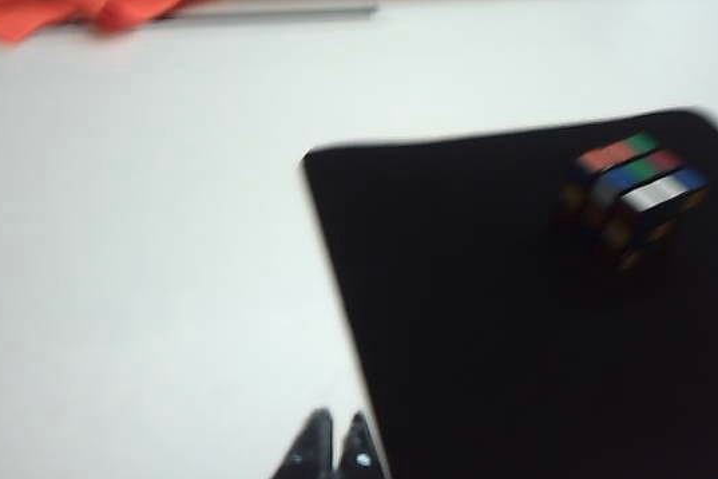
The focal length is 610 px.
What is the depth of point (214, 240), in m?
0.38
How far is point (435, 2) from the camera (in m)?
0.66
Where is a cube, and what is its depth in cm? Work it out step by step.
Pixel: (626, 194)
Opposite edges: (585, 238), (666, 150)
Size in the image = √((666 - 585)² + (238 - 150)²) = 120 px
Actual size ≈ 7.7 cm
Distance = focal length × actual size / size in the image = 610 × 7.7 / 120 = 39.1 cm
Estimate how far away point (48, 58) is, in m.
0.51
